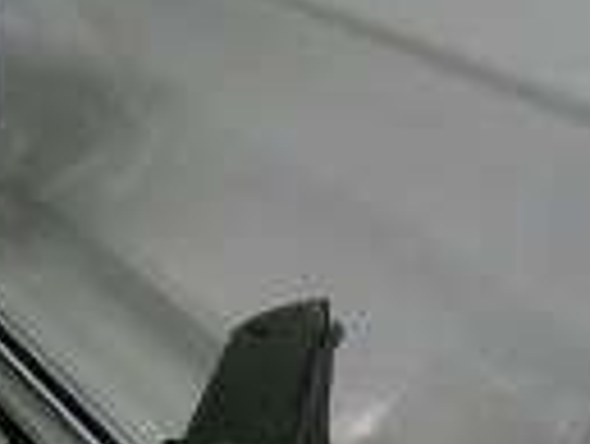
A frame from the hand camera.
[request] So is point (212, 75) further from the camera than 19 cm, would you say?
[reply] yes
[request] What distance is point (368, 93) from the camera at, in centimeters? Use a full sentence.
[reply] In this image, the depth of point (368, 93) is roughly 21.3 cm.
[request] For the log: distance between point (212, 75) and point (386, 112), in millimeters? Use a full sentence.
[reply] distance from point (212, 75) to point (386, 112) is roughly 54 mm
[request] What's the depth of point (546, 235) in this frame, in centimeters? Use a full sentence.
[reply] From where the picture was taken, point (546, 235) is about 17.0 cm away.
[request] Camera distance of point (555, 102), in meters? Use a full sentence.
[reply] Along the camera's viewing axis, point (555, 102) is 0.187 m out.
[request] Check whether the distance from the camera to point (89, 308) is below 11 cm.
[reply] no
